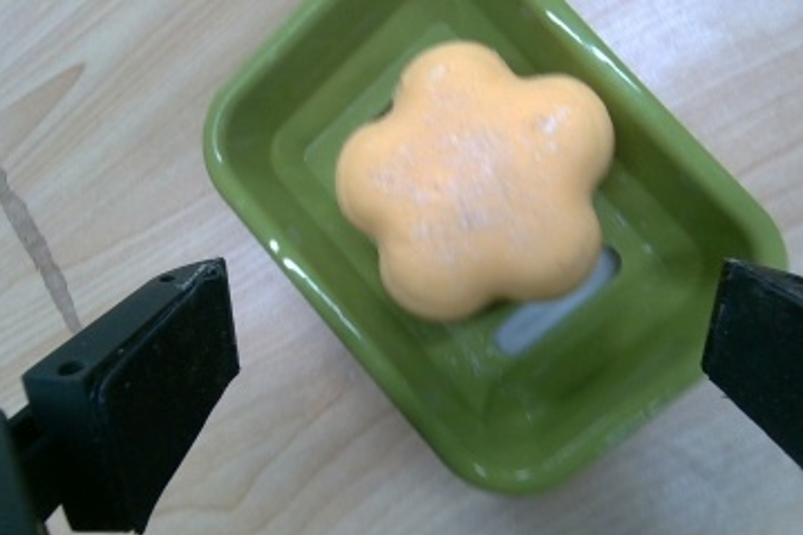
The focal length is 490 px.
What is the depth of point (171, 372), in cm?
7.1
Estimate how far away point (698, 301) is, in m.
0.126
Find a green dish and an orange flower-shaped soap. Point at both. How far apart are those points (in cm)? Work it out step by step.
Green dish: at (517, 415), depth ≈ 13.5 cm
Orange flower-shaped soap: at (473, 171), depth ≈ 11.0 cm
Gap across the image ≈ 6.5 cm
Depth gap = 13.5 - 11.0 = 2.5 cm
Distance = √(gap across the image² + depth gap²) = √(6.5² + 2.5²) = 7.0 cm
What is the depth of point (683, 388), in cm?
11.0
